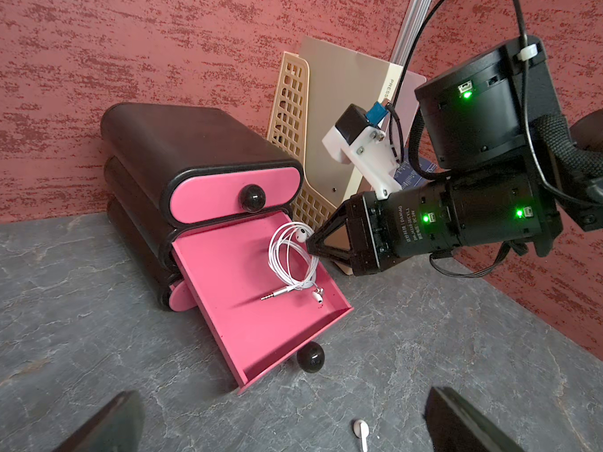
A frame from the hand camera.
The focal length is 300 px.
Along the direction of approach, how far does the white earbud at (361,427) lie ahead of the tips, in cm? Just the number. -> 13.0
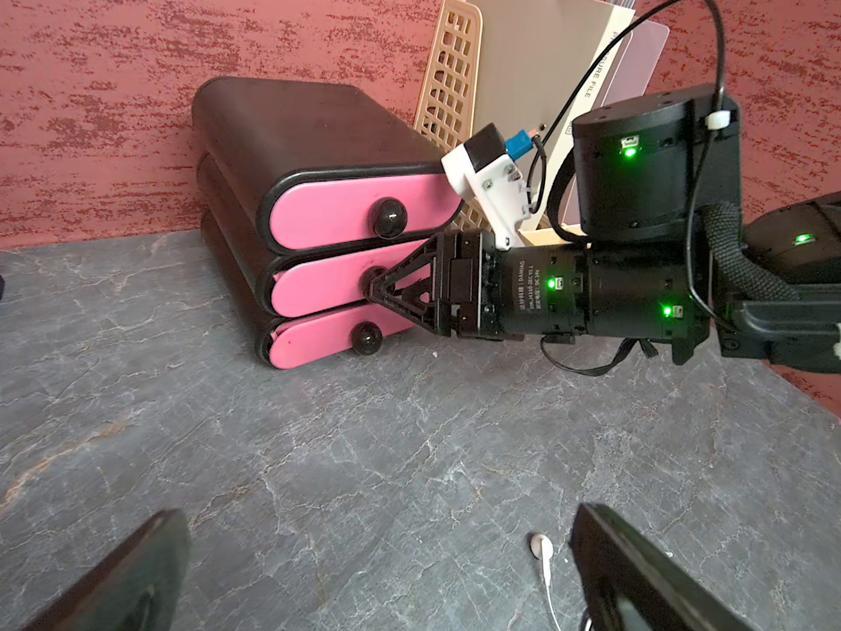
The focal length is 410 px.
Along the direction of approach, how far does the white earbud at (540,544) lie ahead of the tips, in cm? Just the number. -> 13.2
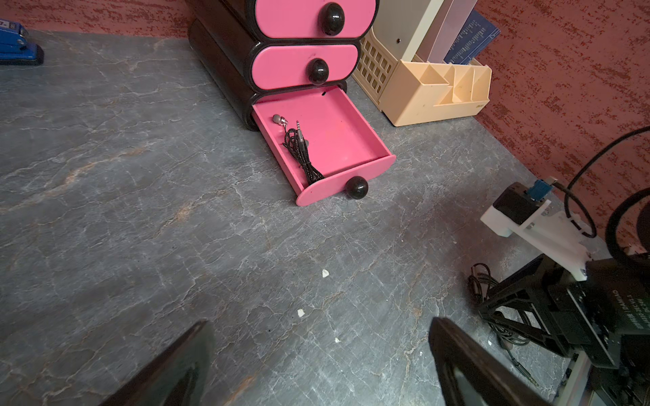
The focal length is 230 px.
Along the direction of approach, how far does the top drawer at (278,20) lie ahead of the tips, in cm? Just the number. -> 23.5
